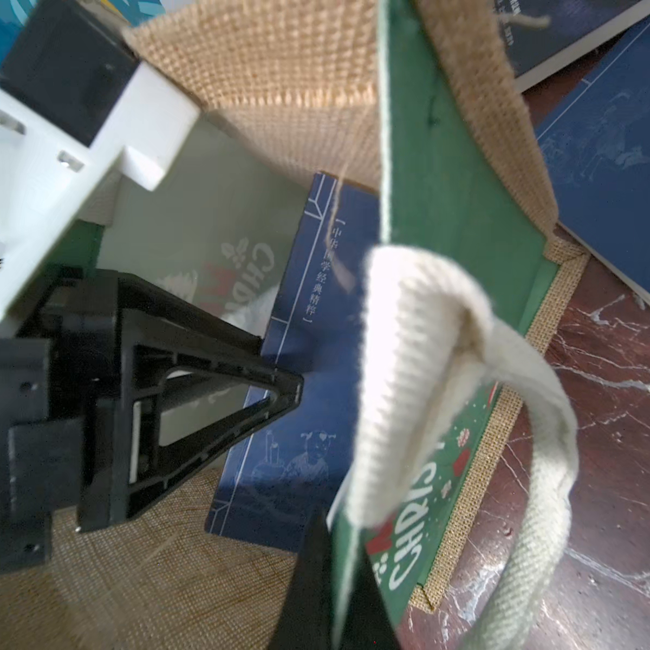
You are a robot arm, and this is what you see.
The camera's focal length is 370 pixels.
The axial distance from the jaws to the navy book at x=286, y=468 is seven centimetres.
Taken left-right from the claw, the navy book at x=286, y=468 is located two centimetres to the left.
